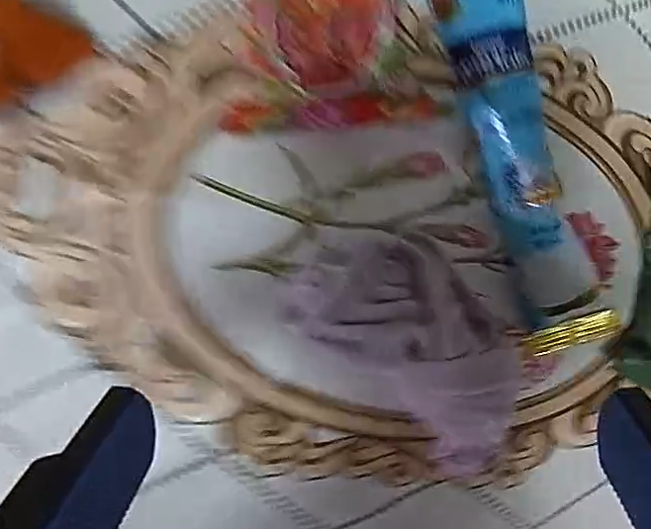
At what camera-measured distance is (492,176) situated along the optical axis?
0.806 ft

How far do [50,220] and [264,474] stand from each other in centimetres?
13.8

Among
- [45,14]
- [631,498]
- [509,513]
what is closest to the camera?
[631,498]

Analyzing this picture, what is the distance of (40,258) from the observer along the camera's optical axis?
22.6 centimetres

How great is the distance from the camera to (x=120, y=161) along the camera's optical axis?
228 mm

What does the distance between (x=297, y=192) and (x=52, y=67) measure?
109 millimetres

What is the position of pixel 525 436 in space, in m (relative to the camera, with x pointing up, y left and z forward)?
(-0.084, -0.095, 0.274)

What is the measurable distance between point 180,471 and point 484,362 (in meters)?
0.14

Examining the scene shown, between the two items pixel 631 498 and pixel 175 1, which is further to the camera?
pixel 175 1

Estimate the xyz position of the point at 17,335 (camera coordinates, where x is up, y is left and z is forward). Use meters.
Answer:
(-0.031, 0.128, 0.227)

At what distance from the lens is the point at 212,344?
9.53 inches

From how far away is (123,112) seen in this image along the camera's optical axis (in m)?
0.23

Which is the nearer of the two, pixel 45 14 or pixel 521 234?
pixel 45 14

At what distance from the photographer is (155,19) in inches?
8.79

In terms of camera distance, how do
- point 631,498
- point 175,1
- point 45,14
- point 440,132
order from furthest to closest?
point 440,132, point 175,1, point 45,14, point 631,498

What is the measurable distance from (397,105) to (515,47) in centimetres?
5.9

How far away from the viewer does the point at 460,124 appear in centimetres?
25.0

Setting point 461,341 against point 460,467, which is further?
point 460,467

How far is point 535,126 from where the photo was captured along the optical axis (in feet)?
0.77

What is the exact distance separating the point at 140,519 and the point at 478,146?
0.720ft

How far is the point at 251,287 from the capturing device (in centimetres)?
24.3

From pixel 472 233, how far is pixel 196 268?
117mm

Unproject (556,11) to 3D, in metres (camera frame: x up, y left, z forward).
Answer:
(0.119, -0.108, 0.253)
